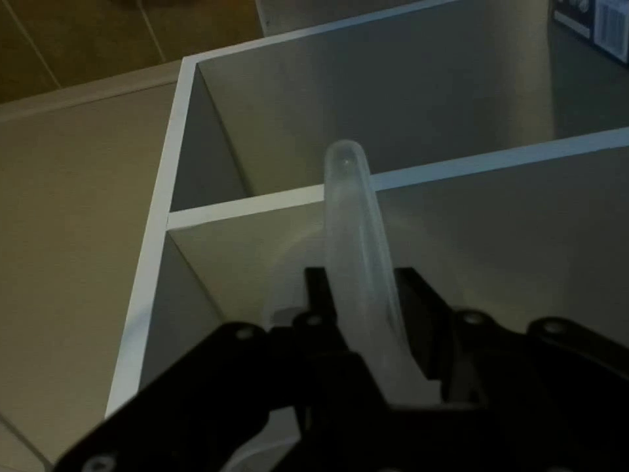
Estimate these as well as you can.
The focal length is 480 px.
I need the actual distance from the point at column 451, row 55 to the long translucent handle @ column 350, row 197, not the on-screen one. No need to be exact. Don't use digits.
Ten inches.
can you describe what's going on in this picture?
it's a dim view past a black gripper toward a white shelf unit with open compartments. a long, pale translucent piece with a rounded tip sticks out in the middle, and part of a box with a barcode shows in the top right corner. there's a beige surface on the left and brown tiles in the top left.
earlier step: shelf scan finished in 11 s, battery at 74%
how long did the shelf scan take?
11 s
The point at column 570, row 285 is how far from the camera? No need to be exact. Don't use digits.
Twelve inches.
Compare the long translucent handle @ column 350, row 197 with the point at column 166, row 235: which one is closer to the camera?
The long translucent handle @ column 350, row 197.
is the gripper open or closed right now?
closed around the translucent piece
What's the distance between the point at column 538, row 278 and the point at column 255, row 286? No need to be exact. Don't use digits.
Seven inches.
